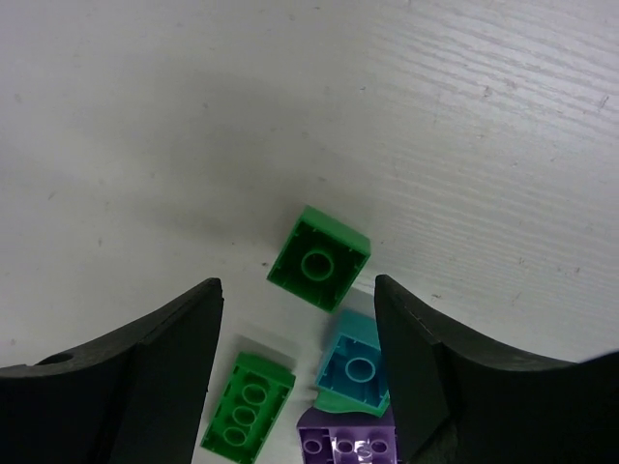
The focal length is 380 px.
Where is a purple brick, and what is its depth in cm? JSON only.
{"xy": [353, 437], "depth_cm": 18.2}
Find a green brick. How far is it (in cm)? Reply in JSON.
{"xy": [258, 387], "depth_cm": 19.5}
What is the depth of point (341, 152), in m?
0.159
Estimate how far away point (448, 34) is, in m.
0.140
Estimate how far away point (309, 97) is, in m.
0.154
